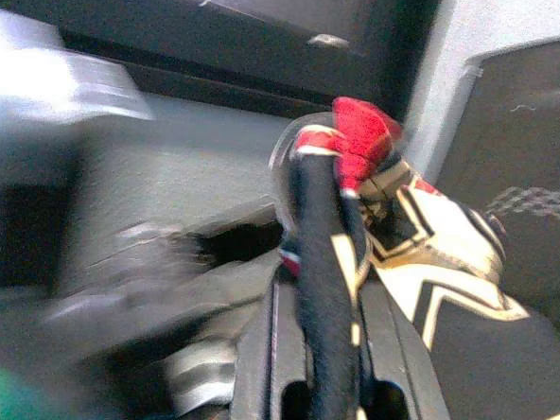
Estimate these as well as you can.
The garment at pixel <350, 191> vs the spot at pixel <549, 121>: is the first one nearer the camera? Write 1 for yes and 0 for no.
1

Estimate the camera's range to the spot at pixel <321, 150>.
About 85 mm from the camera.

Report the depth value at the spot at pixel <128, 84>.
I'd say 409 mm.

